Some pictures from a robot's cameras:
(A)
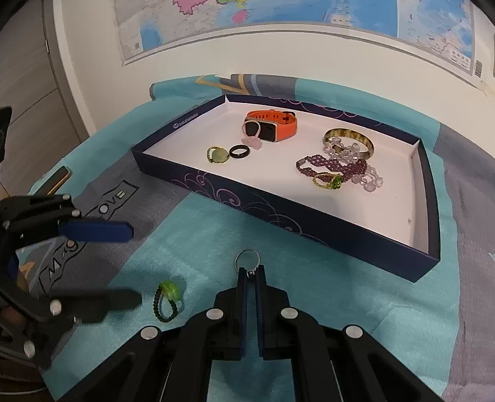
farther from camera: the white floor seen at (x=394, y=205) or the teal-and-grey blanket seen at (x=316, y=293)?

The more distant is the white floor.

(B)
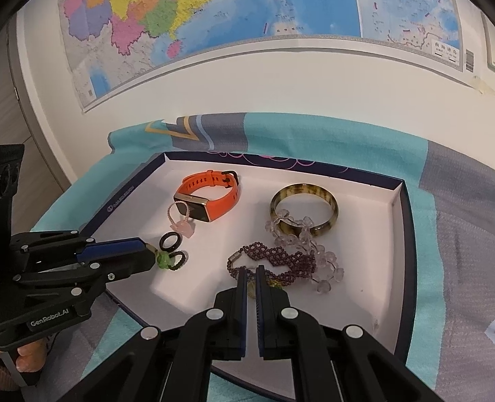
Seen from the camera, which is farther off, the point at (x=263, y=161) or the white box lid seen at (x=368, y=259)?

Probably the point at (x=263, y=161).

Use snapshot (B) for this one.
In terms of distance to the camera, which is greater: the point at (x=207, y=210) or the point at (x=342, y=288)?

I'd go with the point at (x=207, y=210).

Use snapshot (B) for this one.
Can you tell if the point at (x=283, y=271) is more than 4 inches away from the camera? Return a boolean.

True

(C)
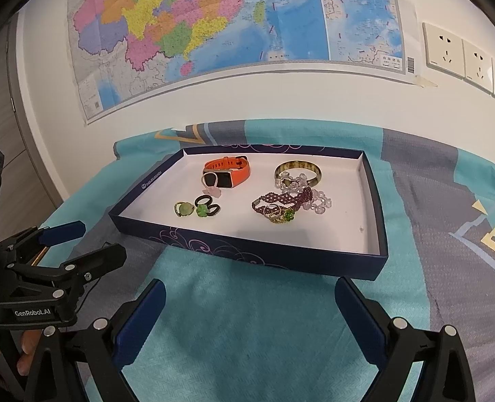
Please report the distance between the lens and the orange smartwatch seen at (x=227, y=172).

The depth is 10.2 inches.

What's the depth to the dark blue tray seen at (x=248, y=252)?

It's roughly 6.4 inches from the lens.

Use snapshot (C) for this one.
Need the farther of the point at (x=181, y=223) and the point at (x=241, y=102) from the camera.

The point at (x=241, y=102) sits farther back.

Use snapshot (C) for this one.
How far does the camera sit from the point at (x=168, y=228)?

7.2 inches, roughly.

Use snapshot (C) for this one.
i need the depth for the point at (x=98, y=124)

Close to 21.6 inches.

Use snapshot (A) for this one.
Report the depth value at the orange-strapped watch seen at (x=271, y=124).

Close to 8.7 inches.

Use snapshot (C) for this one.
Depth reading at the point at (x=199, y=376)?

Roughly 3.9 inches.

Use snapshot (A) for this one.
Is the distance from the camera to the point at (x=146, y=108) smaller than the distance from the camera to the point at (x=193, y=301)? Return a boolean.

False

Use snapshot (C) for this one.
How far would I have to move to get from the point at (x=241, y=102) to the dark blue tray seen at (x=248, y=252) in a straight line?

roughly 12.5 inches

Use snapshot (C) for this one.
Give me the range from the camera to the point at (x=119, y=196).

About 12.7 inches.

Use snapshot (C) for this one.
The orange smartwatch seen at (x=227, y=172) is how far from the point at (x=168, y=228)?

~4.3 inches

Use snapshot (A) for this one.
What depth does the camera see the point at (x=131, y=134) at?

Roughly 12.8 inches.

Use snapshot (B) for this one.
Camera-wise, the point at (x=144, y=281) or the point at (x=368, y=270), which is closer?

The point at (x=368, y=270) is nearer.

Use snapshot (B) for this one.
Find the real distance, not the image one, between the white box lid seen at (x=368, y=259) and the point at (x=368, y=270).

Best guess: 0.4 inches.

